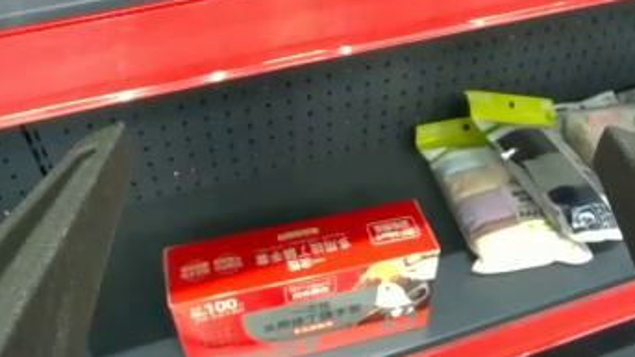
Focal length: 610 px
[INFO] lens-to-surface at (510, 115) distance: 28 inches
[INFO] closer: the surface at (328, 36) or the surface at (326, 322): the surface at (328, 36)
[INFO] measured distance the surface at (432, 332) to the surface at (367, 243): 5 inches
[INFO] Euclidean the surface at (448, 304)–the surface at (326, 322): 6 inches
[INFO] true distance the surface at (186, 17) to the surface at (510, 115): 21 inches
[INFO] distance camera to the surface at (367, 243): 21 inches
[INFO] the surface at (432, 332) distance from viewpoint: 23 inches
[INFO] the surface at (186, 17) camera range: 10 inches
